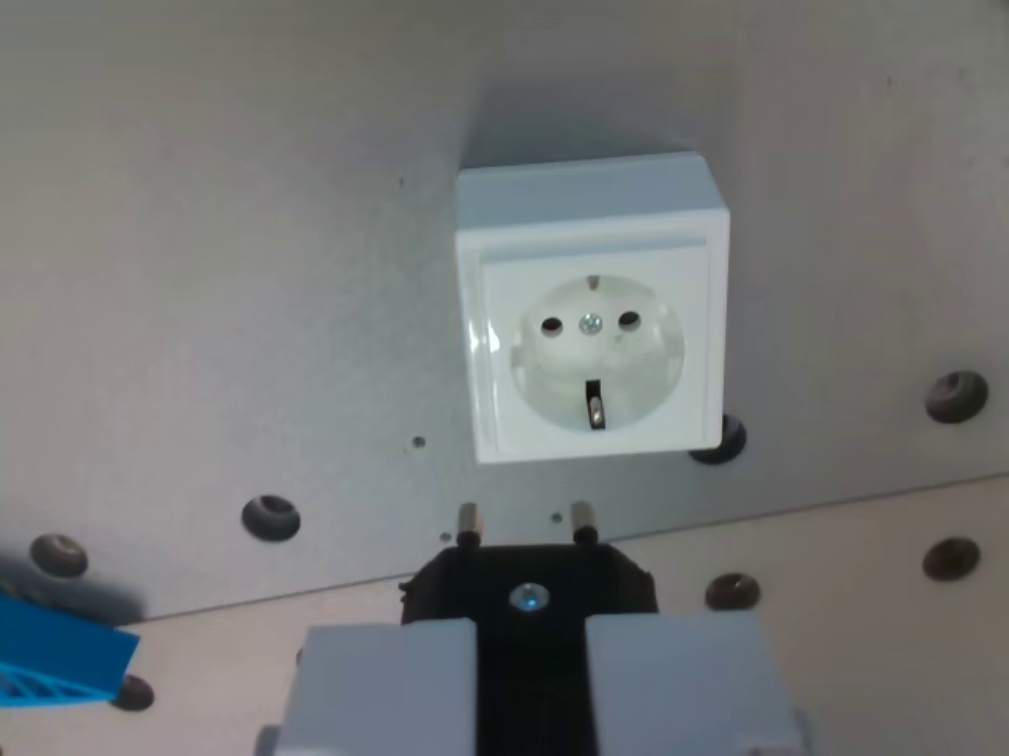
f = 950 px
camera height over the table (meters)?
0.248

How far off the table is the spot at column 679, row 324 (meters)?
0.051

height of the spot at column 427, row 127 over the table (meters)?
0.000

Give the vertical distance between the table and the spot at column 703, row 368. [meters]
0.052

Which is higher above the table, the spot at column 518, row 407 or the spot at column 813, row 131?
spot at column 518, row 407

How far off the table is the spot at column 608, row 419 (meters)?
0.048

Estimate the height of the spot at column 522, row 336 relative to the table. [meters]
0.046

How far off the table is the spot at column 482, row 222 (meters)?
0.044

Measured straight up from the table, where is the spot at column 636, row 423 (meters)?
0.051

